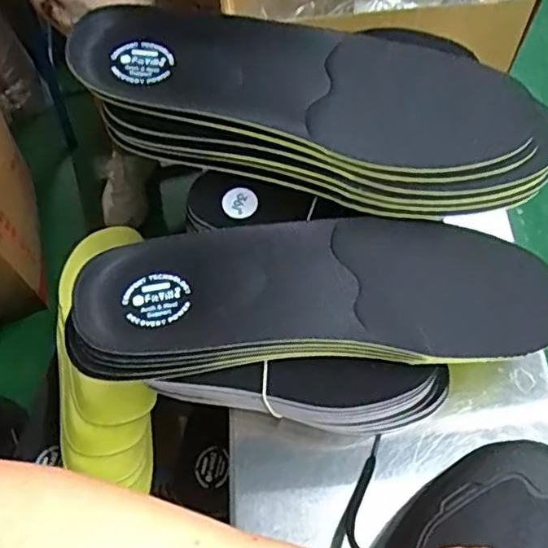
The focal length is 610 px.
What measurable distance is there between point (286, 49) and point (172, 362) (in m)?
0.220

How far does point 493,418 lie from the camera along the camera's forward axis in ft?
1.416

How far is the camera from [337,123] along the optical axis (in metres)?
0.401

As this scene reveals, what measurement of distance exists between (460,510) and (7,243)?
105.8 centimetres

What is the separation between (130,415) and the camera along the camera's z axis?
1.824ft

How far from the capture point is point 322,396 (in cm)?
38.8

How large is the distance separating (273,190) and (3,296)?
37.66 inches

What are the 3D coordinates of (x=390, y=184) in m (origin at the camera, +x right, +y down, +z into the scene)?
(0.077, -0.059, 0.401)

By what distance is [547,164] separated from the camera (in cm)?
41.8

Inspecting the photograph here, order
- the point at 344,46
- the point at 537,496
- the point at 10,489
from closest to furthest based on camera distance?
the point at 10,489 → the point at 537,496 → the point at 344,46

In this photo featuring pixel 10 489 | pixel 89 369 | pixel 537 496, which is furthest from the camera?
pixel 89 369

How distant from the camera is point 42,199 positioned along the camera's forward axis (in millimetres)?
1416

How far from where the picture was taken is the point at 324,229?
0.401 m

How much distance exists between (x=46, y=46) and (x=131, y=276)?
1.183m

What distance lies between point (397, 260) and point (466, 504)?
157mm

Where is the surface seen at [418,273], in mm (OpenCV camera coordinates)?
(96, -1, 401)

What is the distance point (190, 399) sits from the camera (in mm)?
422

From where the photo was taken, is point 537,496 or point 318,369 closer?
point 537,496

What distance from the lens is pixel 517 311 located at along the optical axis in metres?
0.394

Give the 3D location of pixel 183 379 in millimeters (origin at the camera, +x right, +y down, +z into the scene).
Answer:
(-58, 68, 391)

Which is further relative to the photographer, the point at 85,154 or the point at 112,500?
the point at 85,154

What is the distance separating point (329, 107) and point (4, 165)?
92.2 cm
